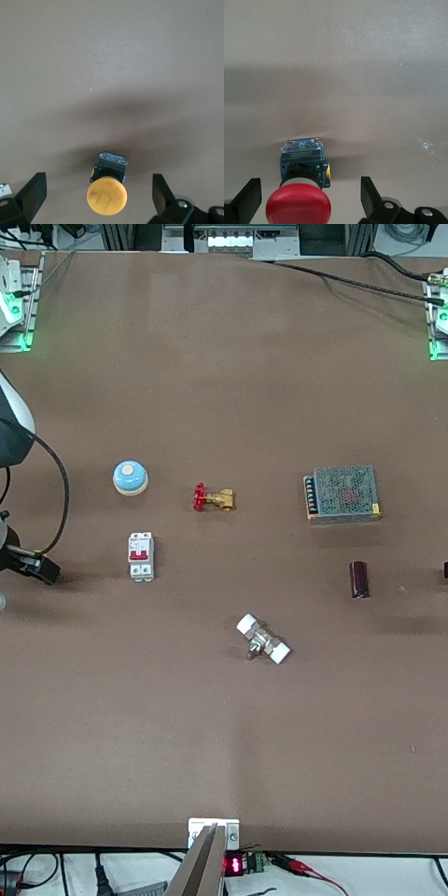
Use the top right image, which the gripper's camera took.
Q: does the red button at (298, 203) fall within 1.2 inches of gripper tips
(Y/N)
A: N
